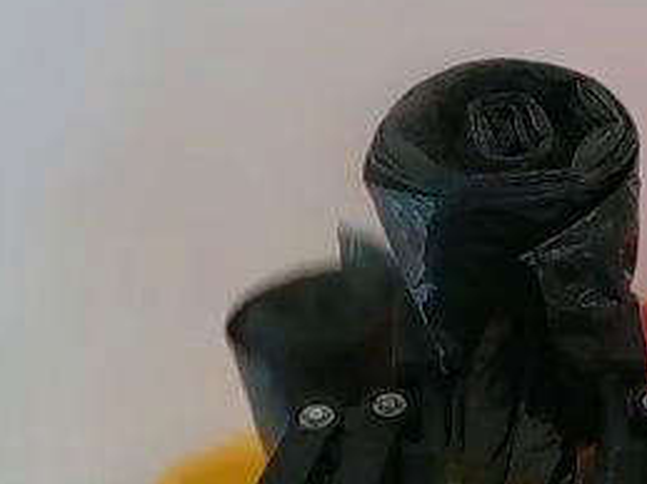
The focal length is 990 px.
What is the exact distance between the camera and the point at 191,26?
376mm

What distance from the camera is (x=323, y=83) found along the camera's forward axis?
15.55 inches

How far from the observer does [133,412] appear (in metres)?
0.445

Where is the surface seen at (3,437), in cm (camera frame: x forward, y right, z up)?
(44.0, -13.1, -8.2)

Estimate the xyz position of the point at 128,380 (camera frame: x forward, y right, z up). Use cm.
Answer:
(43.8, -8.0, -5.9)

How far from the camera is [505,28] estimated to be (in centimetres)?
39.9

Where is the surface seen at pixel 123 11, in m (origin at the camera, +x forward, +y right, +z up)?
(0.369, -0.070, 0.083)

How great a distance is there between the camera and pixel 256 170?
40.4cm

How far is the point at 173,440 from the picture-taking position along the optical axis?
0.453m

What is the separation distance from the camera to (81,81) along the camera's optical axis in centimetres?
37.7

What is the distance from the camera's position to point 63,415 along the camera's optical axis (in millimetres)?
440

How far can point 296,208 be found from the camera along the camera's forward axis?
0.415 m
